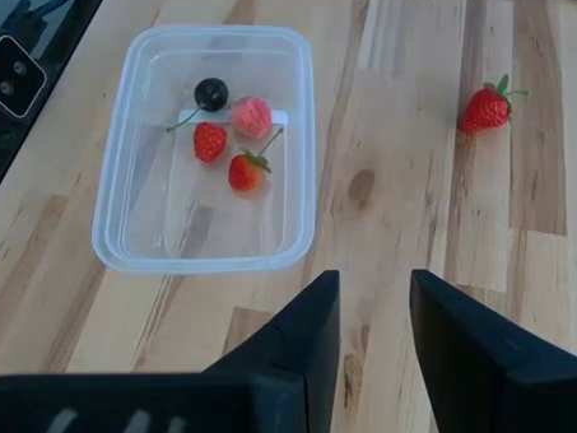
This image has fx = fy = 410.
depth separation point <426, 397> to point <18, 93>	0.06 m
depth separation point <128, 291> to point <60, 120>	0.05 m
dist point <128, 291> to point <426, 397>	0.20 m
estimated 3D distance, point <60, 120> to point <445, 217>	0.29 m
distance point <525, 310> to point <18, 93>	0.38 m
